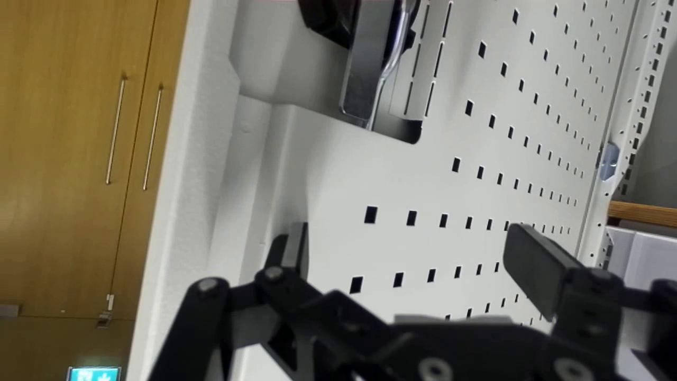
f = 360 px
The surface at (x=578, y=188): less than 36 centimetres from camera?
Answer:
no
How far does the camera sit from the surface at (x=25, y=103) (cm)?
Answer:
It's roughly 208.9 centimetres from the lens.
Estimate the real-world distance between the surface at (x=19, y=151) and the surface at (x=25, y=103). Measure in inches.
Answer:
I get 11.0 inches.
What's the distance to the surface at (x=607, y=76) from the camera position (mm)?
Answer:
496 millimetres or so.
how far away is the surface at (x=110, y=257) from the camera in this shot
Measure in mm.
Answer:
The depth is 2293 millimetres.
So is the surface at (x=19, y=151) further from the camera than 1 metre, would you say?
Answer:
yes
